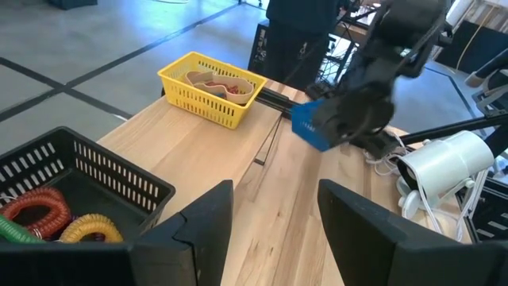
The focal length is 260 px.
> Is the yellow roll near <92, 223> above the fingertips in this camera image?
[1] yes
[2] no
2
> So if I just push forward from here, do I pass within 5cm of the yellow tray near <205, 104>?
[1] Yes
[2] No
2
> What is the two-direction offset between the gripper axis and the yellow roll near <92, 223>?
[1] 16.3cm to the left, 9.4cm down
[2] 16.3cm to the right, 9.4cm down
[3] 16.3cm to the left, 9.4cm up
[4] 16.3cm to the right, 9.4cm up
1
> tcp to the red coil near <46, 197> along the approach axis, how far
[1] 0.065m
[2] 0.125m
2
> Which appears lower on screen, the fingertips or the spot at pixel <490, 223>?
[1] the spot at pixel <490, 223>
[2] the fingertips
1
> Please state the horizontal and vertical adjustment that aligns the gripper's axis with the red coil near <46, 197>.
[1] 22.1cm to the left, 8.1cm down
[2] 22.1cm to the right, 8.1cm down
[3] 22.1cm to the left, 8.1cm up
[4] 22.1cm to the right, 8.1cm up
1
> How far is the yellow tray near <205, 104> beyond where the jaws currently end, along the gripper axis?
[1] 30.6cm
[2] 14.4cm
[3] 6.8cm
1
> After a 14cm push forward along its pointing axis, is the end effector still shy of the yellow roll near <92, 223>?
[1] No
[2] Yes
1
